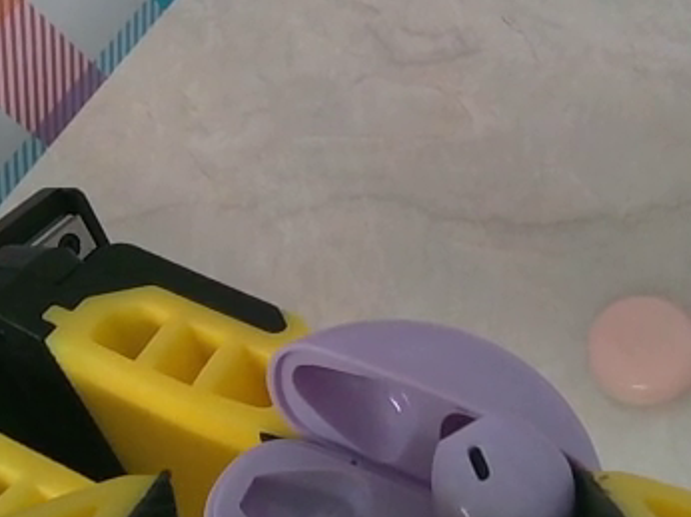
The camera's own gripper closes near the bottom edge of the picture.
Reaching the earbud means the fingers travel 1.4 centimetres to the right, 1.0 centimetres up and 0.5 centimetres back.
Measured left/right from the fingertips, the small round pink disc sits 12.3 centimetres to the right.
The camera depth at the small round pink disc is 34.3 centimetres.
